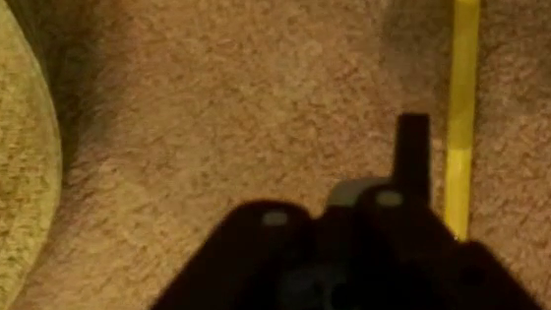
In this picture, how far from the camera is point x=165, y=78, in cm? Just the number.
21.1

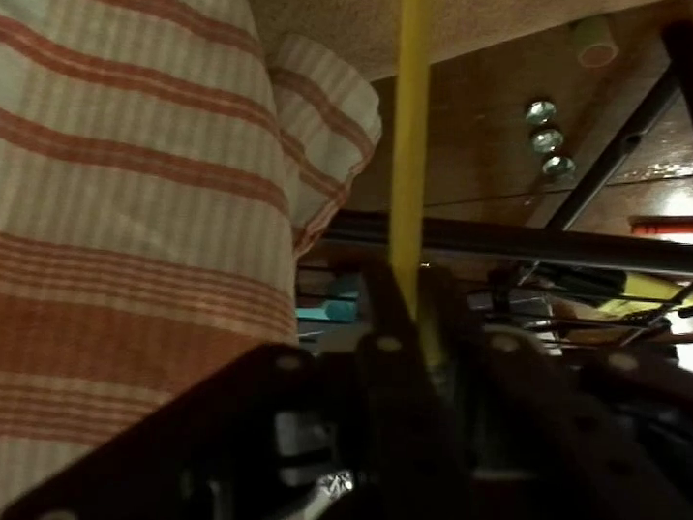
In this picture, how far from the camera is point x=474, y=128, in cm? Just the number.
48.1

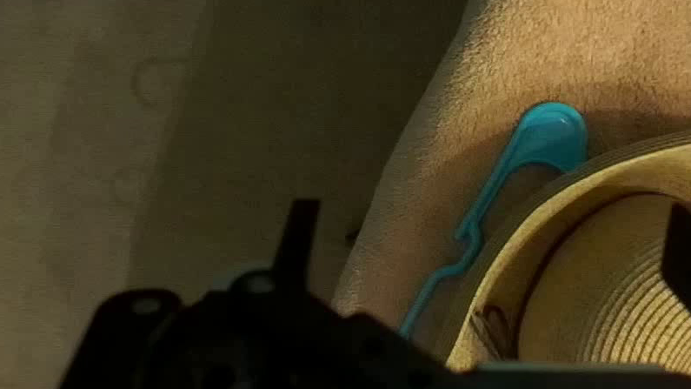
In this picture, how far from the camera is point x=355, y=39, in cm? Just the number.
109.3

